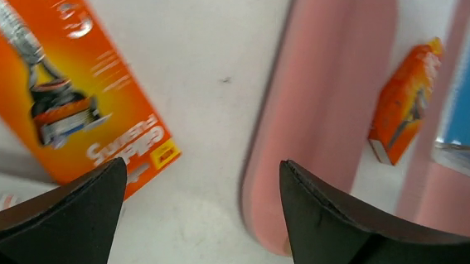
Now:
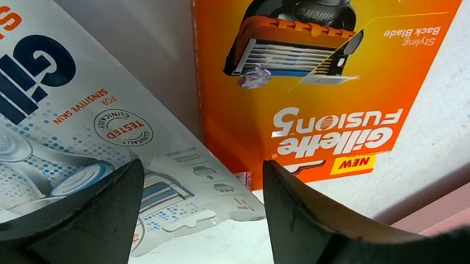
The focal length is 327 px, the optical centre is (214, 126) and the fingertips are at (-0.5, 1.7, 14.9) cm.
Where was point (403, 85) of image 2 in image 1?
[138, 104]
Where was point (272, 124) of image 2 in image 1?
[90, 158]
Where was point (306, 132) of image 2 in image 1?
[113, 153]
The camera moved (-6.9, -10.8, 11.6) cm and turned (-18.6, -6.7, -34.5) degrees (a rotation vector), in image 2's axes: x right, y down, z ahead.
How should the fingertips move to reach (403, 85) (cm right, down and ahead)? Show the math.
In image 1: (138, 104)
Lens distortion: small
Without the rotation = (138, 104) rotated by (18.6, 6.7, 34.5) degrees = (231, -34)
Shift in x = 231 - 403 = -172 px
Pixels from centre = 231 - 214 = 17 px
Depth = (focal length × move right - pixels from centre × move ahead) / shift = (327 × (-6.9) - 17 × 11.6) / (-172) = (-2256.3 - 197.2) / (-172) = -2453.5 / (-172) = 14.3 cm
Right of the camera = (x - centre x) × depth / focal length = (403 - 214) × 14.3 / 327 = 8.3 cm
Down from the camera = (y - centre y) × depth / focal length = (85 - 126) × 14.3 / 327 = -1.8 cm
Offset = (right, down, depth) - fingertips = (8.3, -1.8, 14.3) - (-0.5, 1.7, 14.9) = (8.8, -3.5, -0.6) cm
Between the fingers? no
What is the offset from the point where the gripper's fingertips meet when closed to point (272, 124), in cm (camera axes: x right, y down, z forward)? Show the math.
In image 1: (90, 158)
Lens distortion: small
Without the rotation = (90, 158) rotated by (18.6, 6.7, 34.5) degrees = (160, -10)
Shift in y = -10 - 124 = -134 px
Pixels from centre = -10 - 126 = -136 px
Depth = (focal length × move down - pixels from centre × move ahead) / shift = (327 × (-10.8) - (-136) × 11.6) / (-134) = (-3531.6 - (-1577.6)) / (-134) = -1954 / (-134) = 14.6 cm
Right of the camera = (x - centre x) × depth / focal length = (272 - 214) × 14.6 / 327 = 2.6 cm
Down from the camera = (y - centre y) × depth / focal length = (124 - 126) × 14.6 / 327 = -0.1 cm
Offset = (right, down, depth) - fingertips = (2.6, -0.1, 14.6) - (-0.5, 1.7, 14.9) = (3.1, -1.8, -0.3) cm
Between the fingers? maybe
